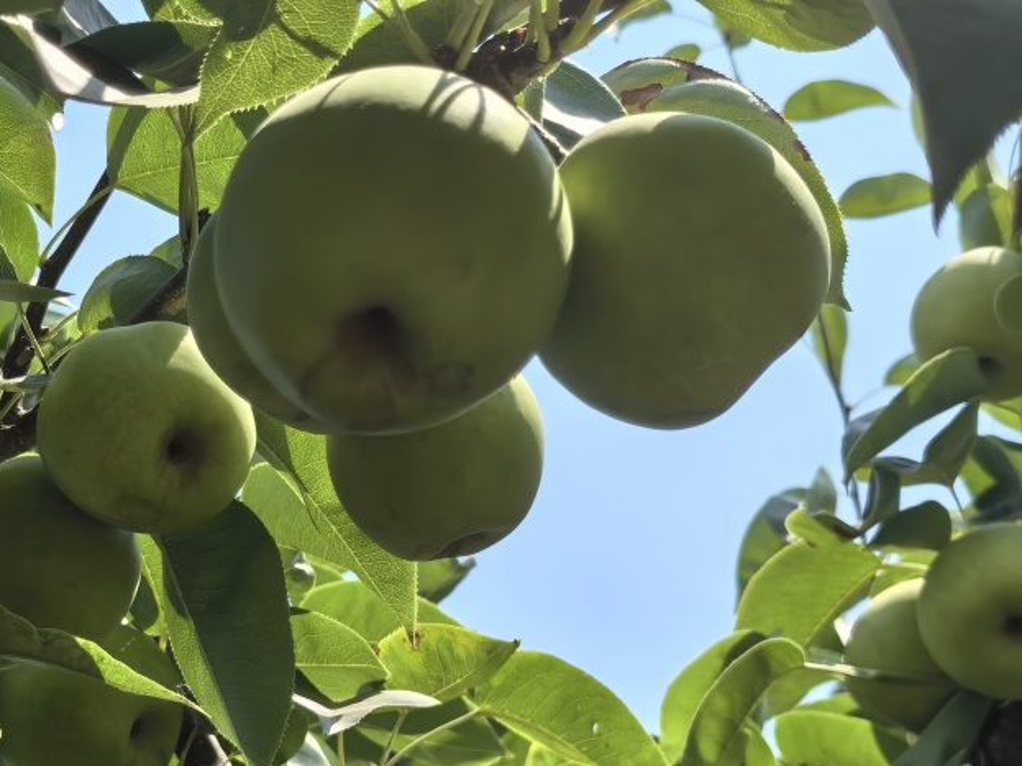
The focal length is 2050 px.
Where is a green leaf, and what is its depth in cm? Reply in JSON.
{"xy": [232, 627], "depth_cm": 64.3}
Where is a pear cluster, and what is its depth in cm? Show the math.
Location: (488, 282)
Endpoints: (192, 317), (827, 253)
Size in pixels = √((827 − 192)² + (317 − 253)²) = 638 px
Actual size ≈ 14.9 cm
Distance = focal length × actual size / size in pixels = 2050 × 14.9 / 638 = 47.9 cm
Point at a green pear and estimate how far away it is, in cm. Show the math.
Location: (392, 246)
Endpoints: (330, 424), (455, 76)
Size in pixels = √((455 − 330)² + (424 − 76)²) = 370 px
Actual size ≈ 8.2 cm
Distance = focal length × actual size / size in pixels = 2050 × 8.2 / 370 = 45.4 cm
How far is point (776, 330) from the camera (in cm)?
49.9
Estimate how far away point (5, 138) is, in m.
0.71
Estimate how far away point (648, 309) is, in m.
0.49
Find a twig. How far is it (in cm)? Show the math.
Location: (54, 276)
Endpoints: (7, 378), (107, 173)
Size in pixels = √((107 − 7)² + (378 − 173)²) = 228 px
Actual size ≈ 8.1 cm
Distance = focal length × actual size / size in pixels = 2050 × 8.1 / 228 = 72.8 cm
